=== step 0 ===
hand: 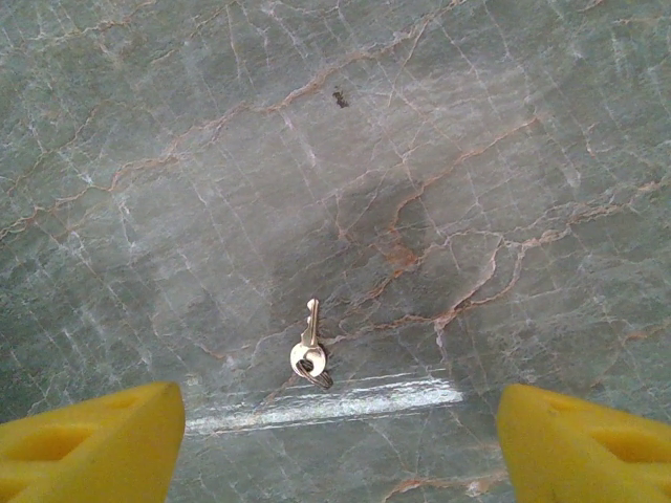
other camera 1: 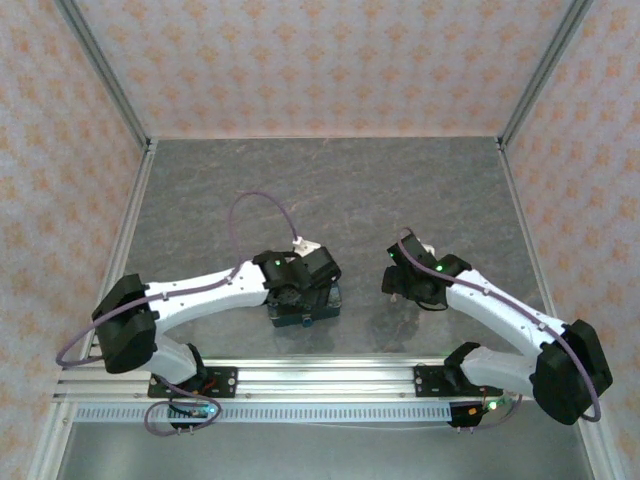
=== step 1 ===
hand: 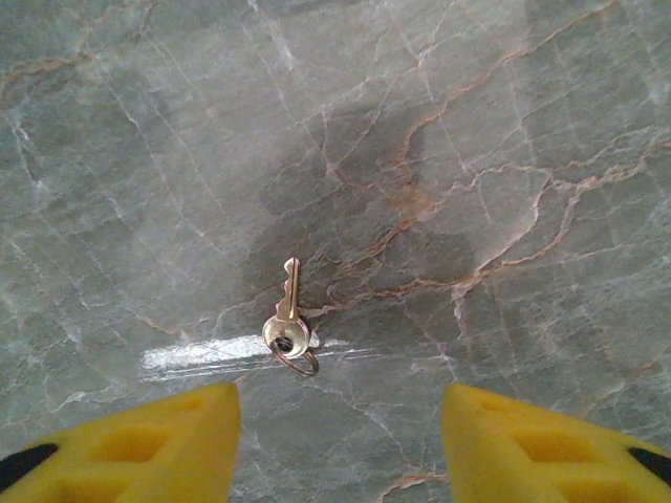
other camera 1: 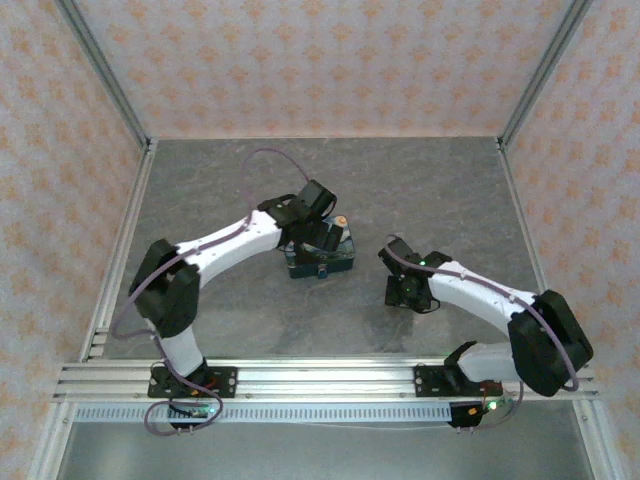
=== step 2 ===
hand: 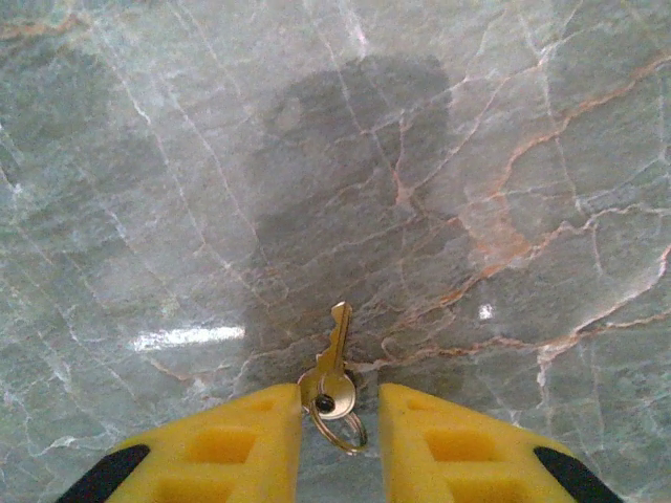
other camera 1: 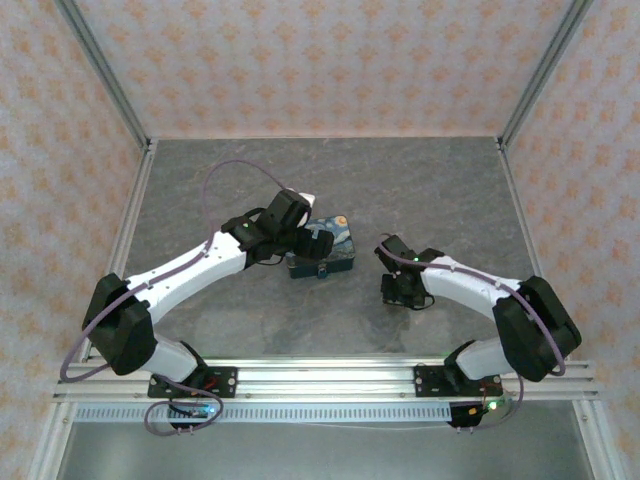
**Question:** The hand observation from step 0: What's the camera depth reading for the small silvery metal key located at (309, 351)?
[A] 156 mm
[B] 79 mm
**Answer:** A

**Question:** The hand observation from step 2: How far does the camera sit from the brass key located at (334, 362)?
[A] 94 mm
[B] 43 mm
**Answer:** A

